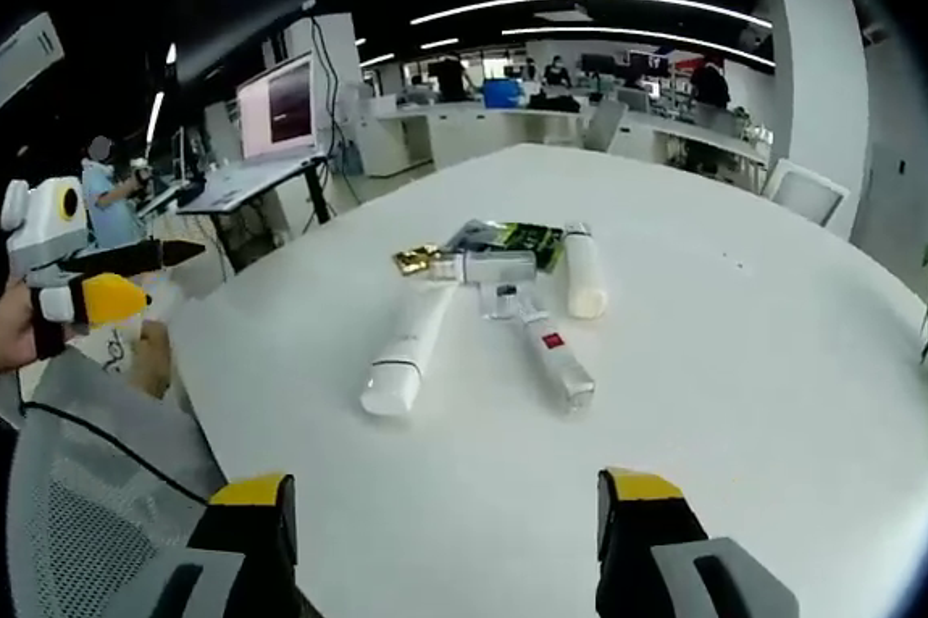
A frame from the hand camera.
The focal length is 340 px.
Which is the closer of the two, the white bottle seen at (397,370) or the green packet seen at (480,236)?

The white bottle

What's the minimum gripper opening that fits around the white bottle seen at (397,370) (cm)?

3.6 cm

